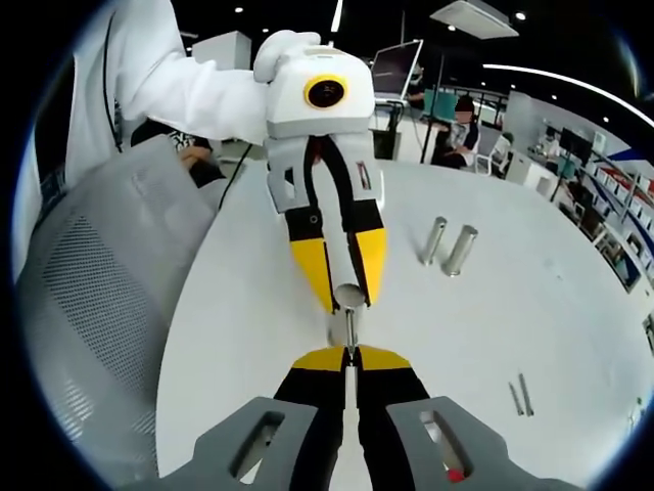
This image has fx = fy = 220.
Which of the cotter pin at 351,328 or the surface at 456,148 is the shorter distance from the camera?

cotter pin at 351,328

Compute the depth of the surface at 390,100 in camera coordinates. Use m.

0.534

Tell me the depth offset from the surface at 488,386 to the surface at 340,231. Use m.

0.158

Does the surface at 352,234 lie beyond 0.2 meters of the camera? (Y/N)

N

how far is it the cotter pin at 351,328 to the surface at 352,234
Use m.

0.058

